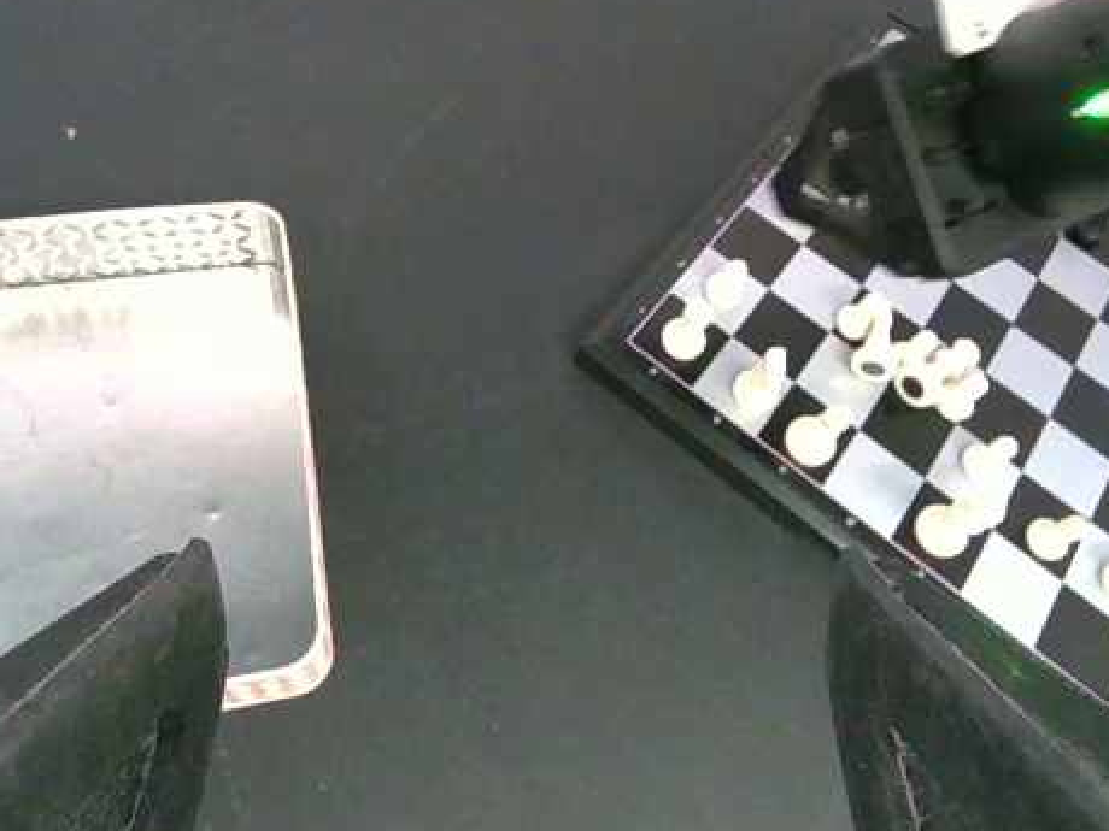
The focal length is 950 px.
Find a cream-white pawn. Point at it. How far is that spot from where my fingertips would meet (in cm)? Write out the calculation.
Where the fingertips would meet: pixel (531, 605), depth ≈ 9.6 cm
Cream-white pawn: pixel (683, 336), depth ≈ 38.7 cm
Ahead = object depth - fingertip depth = 38.7 - 9.6 = 29.1 cm
Right of the fingertips ≈ 6.4 cm
Down from the fingertips ≈ -1.0 cm
Straight-line distance = √(ahead² + right² + down²) = √(29.1² + 6.4² + (-1.0)²) = 29.8 cm
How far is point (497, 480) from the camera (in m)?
0.368
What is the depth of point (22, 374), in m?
0.359
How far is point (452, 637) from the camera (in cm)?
33.6
